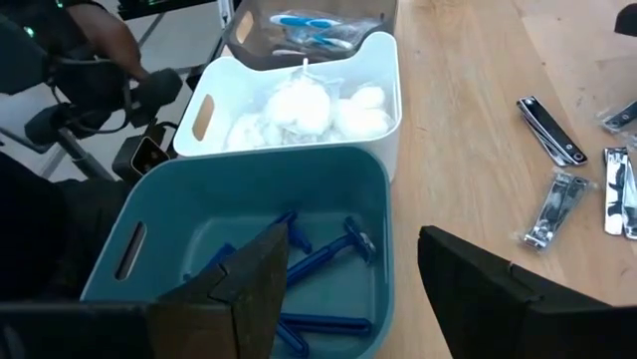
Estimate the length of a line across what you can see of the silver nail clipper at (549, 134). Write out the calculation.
Real size ≈ 8.1 cm
Opposite edges: (519, 99), (575, 165)
Size in pixels = √((575 − 519)² + (165 − 99)²) = 87 px
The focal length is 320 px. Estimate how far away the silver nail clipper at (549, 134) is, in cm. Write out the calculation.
Depth = focal length × real size / size in pixels = 320 × 8.1 / 87 = 29.8 cm
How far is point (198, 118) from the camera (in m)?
0.32
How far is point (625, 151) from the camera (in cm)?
26.4
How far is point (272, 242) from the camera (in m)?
0.09
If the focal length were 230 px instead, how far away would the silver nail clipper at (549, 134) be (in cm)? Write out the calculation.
Depth = focal length × real size / size in pixels = 230 × 8.1 / 87 = 21.4 cm
